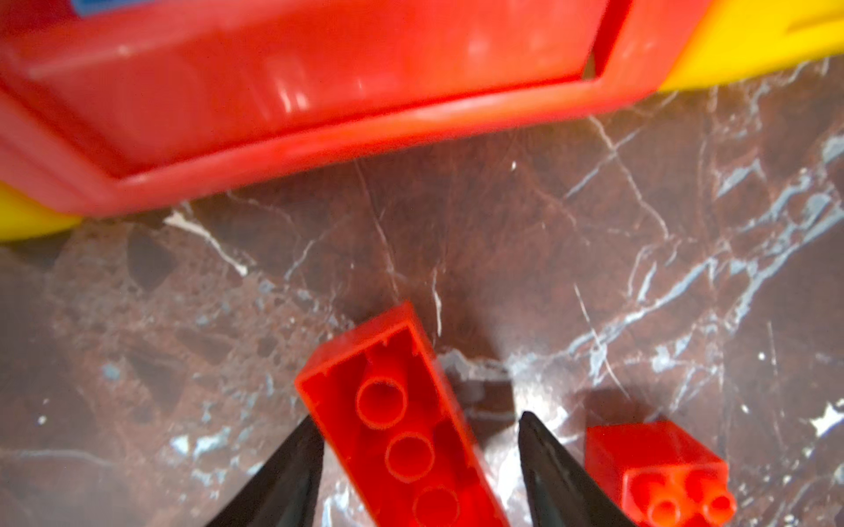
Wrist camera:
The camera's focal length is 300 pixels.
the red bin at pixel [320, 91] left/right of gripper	Left
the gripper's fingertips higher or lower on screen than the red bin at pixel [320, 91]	Lower
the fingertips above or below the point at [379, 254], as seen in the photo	Below
